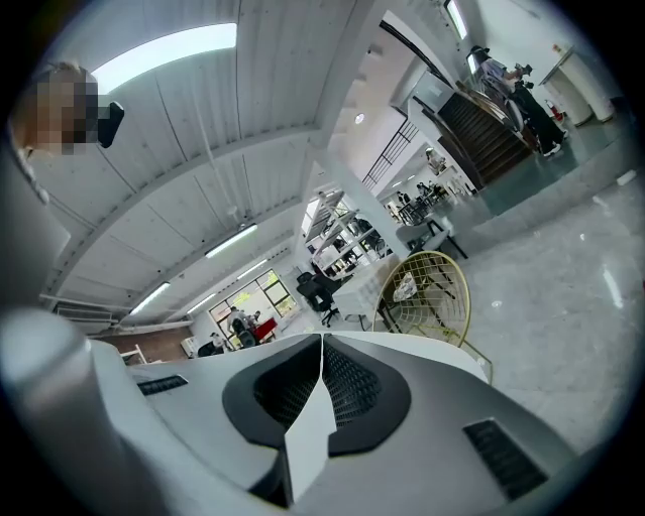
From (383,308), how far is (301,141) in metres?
2.526

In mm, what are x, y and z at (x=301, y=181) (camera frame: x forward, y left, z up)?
(2943, 440, 1578)

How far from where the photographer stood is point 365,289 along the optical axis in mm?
1122

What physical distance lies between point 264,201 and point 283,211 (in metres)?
0.532

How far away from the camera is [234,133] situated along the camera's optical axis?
4.178 feet

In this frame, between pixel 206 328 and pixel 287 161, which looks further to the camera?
pixel 206 328

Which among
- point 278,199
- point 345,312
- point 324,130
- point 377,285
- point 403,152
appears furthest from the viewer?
point 403,152

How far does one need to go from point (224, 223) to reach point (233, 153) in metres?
1.492

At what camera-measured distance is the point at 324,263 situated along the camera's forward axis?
10.451ft

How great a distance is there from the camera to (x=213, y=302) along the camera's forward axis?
164.68 inches

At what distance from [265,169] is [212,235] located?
1.571m

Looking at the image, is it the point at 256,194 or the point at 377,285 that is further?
the point at 256,194

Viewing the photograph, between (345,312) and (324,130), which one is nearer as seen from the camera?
(345,312)

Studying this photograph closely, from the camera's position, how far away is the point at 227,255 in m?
3.508

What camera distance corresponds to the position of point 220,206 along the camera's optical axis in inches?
82.08

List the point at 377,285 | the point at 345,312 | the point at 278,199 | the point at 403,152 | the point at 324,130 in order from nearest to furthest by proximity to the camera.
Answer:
1. the point at 377,285
2. the point at 345,312
3. the point at 324,130
4. the point at 278,199
5. the point at 403,152

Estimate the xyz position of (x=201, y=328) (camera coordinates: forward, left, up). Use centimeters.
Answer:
(417.7, 416.7, -242.0)

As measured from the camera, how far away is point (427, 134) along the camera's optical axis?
78.22 inches

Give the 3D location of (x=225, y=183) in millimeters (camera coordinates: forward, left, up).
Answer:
(1817, 1368, 1046)

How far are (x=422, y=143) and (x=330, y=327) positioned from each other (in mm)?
7071

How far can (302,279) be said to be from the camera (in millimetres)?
2658

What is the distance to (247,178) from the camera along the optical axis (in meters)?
2.027

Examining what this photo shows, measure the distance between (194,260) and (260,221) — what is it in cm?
156.5
